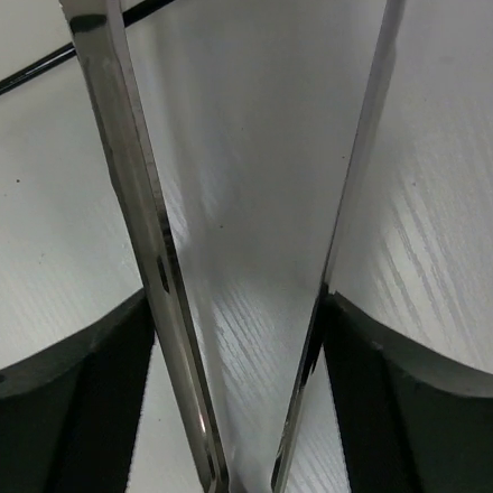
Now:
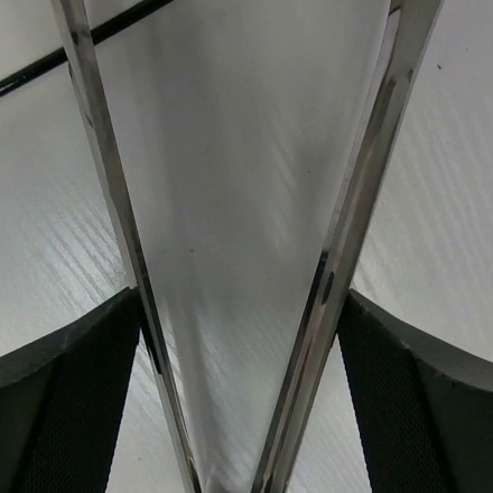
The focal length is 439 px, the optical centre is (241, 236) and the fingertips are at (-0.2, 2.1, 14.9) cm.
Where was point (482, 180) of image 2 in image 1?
out of view
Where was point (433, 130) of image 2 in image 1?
[483, 122]
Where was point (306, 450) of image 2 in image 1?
[318, 437]
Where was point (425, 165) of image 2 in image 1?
[471, 159]
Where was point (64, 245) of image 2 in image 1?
[102, 209]
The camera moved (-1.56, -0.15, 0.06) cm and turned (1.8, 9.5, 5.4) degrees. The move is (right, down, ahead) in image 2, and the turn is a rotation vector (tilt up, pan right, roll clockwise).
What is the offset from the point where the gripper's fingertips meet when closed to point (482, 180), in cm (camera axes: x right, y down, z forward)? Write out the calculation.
In image 1: out of view, so can't triangulate
Depth by eye ≈ 14.6 cm
Right of the camera = (x − centre x) × depth / focal length = (482 − 241) × 14.6 / 439 = 8.0 cm
Down from the camera = (y − centre y) × depth / focal length = (180 − 236) × 14.6 / 439 = -1.9 cm
From the fingertips = (right, down, depth) − fingertips = (8.0, -1.9, 14.6) − (-0.2, 2.1, 14.9) = (8.2, -4.0, -0.3) cm
Between the fingers? no
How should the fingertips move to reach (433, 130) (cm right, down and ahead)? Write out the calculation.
In image 1: (483, 122)
Lens distortion: small
Corrected for the turn = (483, 122) rotated by (-1.8, -9.5, -5.4) degrees = (384, 127)
Parallax in x = 384 − 433 = -49 px
Pixels from centre = 384 − 241 = 143 px
Depth = (focal length × move right − pixels from centre × move ahead) / parallax = (439 × (-1.56) − 143 × 0.06) / (-49) = (-684.84 − 8.58) / (-49) = -693.42 / (-49) = 14.2 cm
Right of the camera = (x − centre x) × depth / focal length = (433 − 241) × 14.2 / 439 = 6.2 cm
Down from the camera = (y − centre y) × depth / focal length = (130 − 236) × 14.2 / 439 = -3.4 cm
From the fingertips = (right, down, depth) − fingertips = (6.2, -3.4, 14.2) − (-0.2, 2.1, 14.9) = (6.4, -5.5, -0.7) cm
Between the fingers? no
